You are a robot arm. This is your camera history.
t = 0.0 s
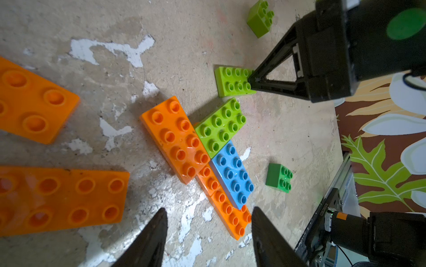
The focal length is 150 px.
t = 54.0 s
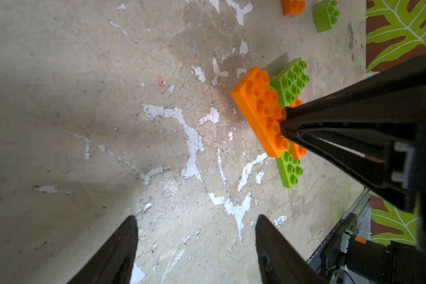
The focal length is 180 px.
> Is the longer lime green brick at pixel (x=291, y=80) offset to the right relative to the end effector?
Yes.
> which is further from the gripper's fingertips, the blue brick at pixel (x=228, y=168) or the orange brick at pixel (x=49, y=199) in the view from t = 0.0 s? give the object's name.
The orange brick.
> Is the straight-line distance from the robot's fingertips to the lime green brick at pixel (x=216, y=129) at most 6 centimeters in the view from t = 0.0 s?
No.
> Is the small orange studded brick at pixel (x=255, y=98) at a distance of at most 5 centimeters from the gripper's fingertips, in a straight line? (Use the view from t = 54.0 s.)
No.
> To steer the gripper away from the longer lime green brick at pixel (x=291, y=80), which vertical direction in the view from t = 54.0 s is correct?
Down.
